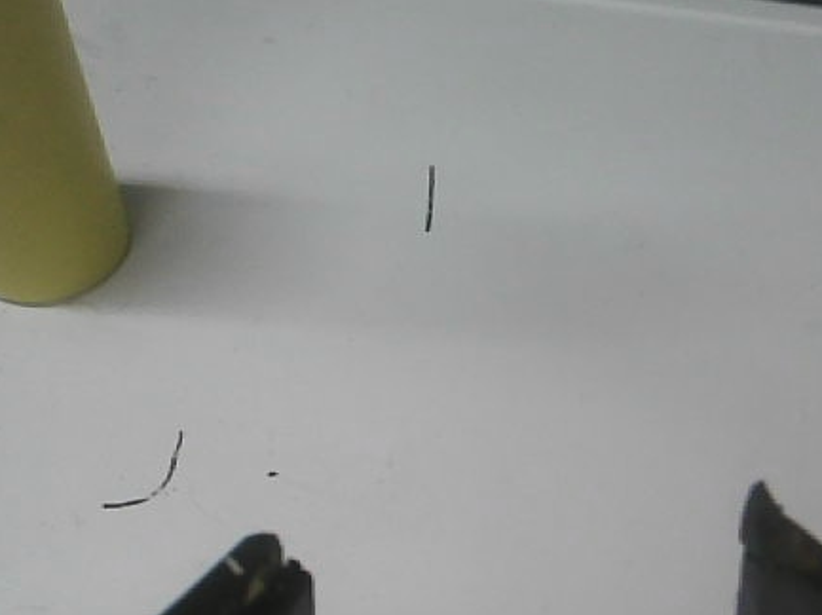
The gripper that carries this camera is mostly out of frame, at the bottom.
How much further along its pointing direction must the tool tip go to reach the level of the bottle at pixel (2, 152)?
20 centimeters

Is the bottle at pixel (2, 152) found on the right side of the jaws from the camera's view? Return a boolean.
False

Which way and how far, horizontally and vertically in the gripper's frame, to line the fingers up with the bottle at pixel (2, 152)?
16 centimeters to the left and 2 centimeters up

